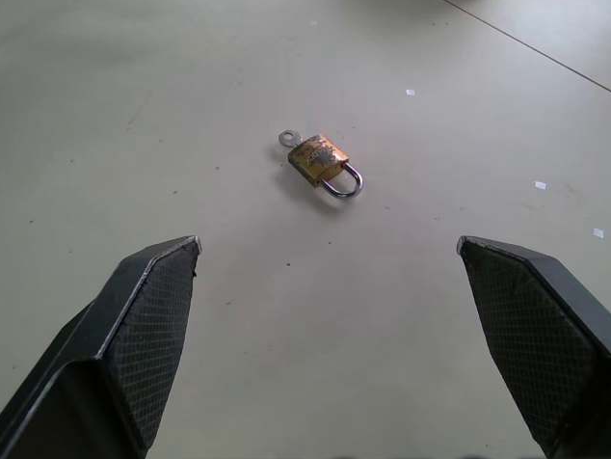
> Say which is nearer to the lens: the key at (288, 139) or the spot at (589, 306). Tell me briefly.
Pretty sure it's the spot at (589, 306).
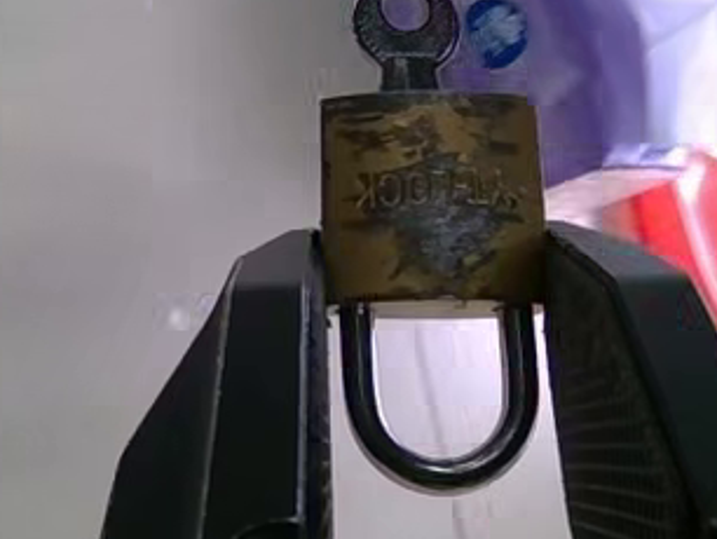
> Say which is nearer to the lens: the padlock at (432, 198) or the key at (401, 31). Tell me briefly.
Pretty sure it's the padlock.
